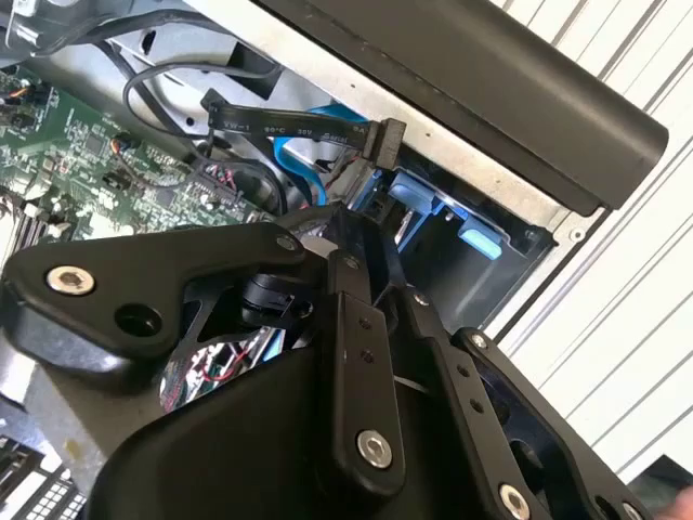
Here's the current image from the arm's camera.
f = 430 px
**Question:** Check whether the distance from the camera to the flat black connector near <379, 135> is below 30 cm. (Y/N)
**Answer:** Y.

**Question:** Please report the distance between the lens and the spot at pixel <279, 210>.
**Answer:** Approximately 30.6 cm.

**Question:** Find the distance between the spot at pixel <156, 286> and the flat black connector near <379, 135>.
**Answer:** Approximately 7.4 cm.

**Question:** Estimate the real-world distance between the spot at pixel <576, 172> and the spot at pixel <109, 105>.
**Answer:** Approximately 30.2 cm.

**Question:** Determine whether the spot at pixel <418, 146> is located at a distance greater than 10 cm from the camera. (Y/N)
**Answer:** Y.

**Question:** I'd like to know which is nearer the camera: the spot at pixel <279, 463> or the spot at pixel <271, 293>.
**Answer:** The spot at pixel <279, 463>.

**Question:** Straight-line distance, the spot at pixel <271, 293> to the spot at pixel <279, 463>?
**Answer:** Approximately 4.8 cm.

